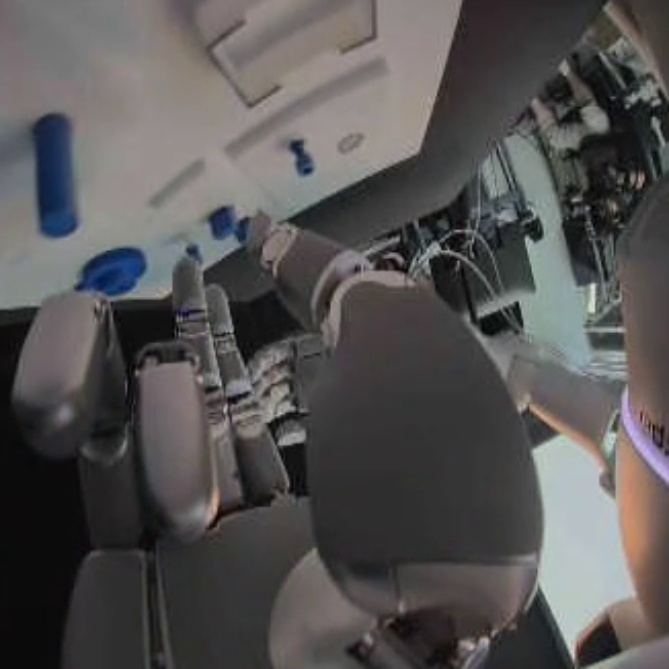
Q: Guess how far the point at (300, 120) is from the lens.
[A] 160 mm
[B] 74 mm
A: [A] 160 mm
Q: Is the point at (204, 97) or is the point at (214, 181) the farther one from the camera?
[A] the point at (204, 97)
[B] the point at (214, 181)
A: [B] the point at (214, 181)
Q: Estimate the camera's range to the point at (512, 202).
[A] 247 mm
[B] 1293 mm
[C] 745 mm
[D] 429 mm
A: [B] 1293 mm
